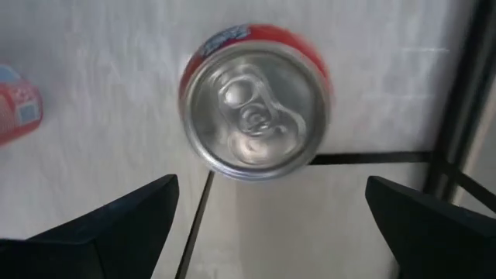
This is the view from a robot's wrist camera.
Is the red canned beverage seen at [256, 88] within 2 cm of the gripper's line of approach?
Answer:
Nope
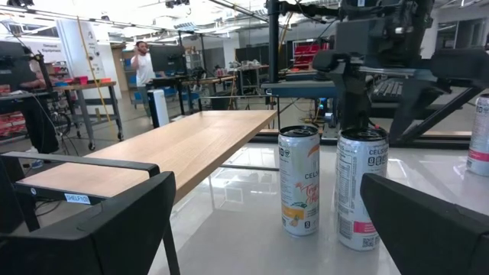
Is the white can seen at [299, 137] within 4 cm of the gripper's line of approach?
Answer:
Nope
